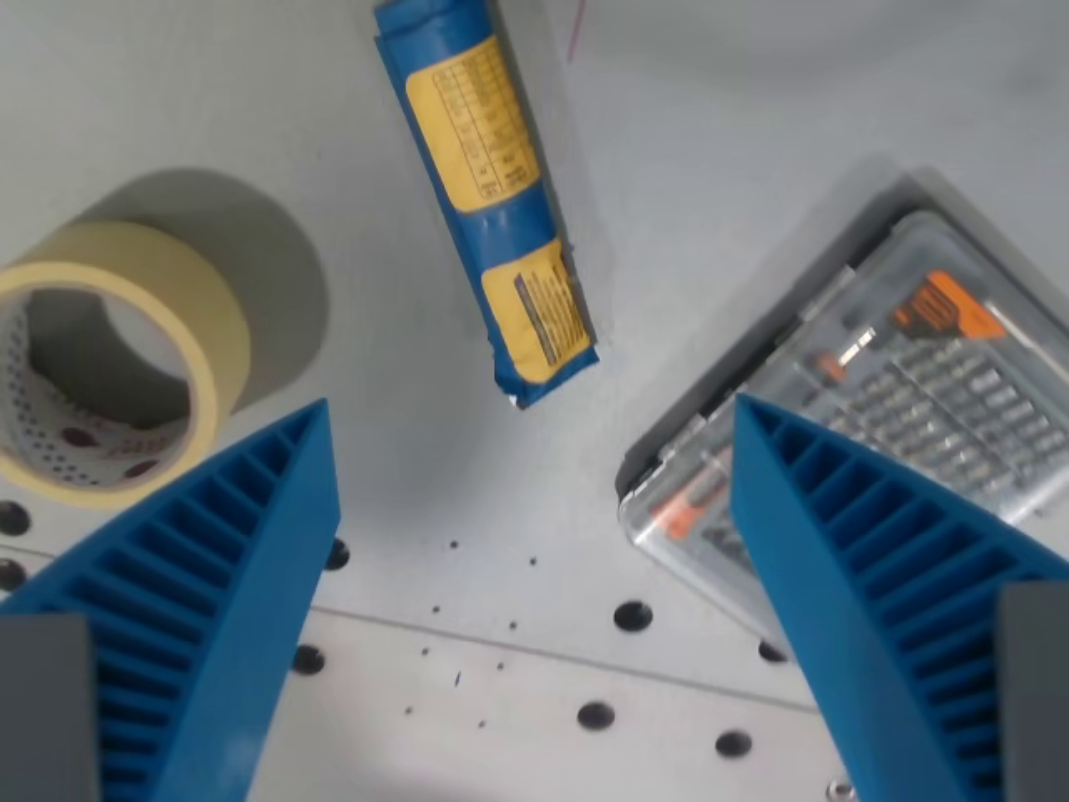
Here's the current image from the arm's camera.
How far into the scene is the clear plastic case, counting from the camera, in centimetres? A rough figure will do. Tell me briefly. 38 cm.
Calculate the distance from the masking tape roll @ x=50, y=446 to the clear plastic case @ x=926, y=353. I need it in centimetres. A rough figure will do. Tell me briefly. Around 33 cm, point to point.
